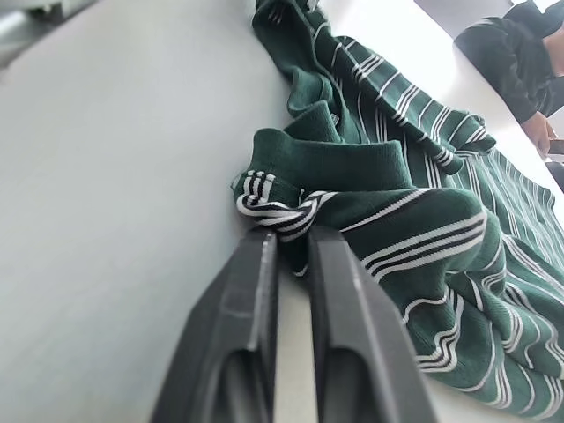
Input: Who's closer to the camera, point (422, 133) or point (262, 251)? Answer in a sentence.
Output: Measured from the camera, the closer of point (422, 133) and point (262, 251) is point (262, 251).
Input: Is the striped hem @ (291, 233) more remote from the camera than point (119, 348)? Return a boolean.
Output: True
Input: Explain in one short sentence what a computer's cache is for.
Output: A cache keeps frequently used data close at hand so it can be accessed faster.
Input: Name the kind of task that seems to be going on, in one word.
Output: Folding
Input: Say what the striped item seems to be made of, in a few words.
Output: Soft woven or knitted fabric
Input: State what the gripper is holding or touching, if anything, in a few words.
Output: Green cloth with white stripes
